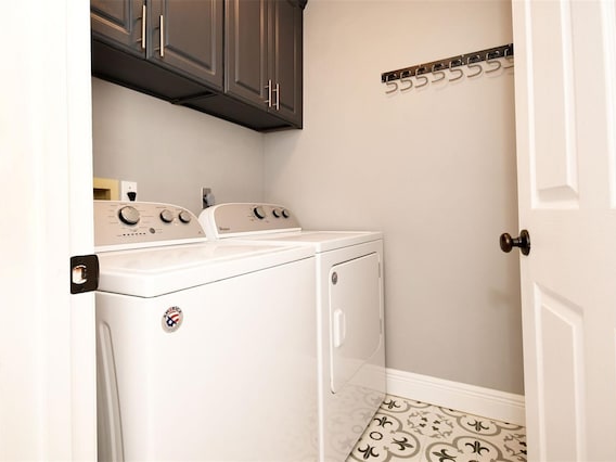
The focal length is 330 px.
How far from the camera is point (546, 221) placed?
0.78 metres

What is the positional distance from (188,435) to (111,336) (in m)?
0.26

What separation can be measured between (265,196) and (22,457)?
195cm

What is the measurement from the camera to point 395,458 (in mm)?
1433

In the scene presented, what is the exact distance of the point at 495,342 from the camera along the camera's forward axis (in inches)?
67.2

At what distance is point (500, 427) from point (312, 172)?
1.73m

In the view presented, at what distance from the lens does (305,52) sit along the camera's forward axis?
2.19 metres

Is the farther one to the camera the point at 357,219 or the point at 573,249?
the point at 357,219

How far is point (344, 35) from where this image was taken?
2.06m

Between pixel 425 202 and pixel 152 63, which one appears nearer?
pixel 152 63

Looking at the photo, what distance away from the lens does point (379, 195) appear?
1.99m

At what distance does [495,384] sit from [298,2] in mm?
2515

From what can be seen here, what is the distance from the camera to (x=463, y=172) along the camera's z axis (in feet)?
5.81

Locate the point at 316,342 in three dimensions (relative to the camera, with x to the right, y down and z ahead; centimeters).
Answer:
(3, 40, 118)

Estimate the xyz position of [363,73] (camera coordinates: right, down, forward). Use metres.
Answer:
(0.34, -0.96, 2.02)

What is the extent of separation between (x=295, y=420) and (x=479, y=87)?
1769 mm

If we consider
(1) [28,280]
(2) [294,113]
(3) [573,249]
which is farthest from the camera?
(2) [294,113]

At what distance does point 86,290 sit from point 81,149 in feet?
0.82

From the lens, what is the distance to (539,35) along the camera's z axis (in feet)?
2.65

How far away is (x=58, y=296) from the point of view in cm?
55

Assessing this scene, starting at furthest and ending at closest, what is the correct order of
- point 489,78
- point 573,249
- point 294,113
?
1. point 294,113
2. point 489,78
3. point 573,249

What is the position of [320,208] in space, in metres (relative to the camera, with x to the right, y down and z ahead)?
(0.08, -0.15, 2.16)

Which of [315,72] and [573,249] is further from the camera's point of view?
[315,72]
